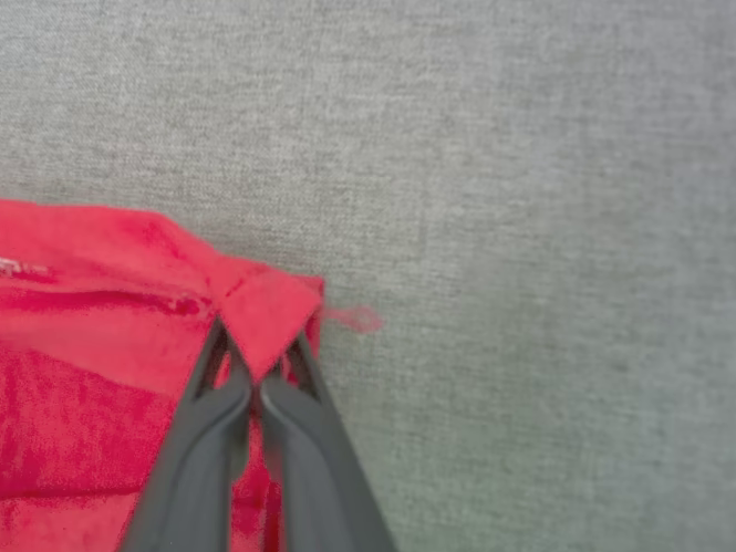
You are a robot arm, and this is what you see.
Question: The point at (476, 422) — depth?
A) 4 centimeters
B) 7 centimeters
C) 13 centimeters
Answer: C

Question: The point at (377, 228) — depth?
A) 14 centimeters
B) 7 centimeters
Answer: A

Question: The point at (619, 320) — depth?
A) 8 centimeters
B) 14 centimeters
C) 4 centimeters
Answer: B

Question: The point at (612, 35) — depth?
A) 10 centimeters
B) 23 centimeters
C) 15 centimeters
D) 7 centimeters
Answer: C

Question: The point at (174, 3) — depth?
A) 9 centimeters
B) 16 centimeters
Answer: B

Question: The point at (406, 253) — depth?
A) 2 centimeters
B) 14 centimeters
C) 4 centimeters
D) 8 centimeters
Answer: B

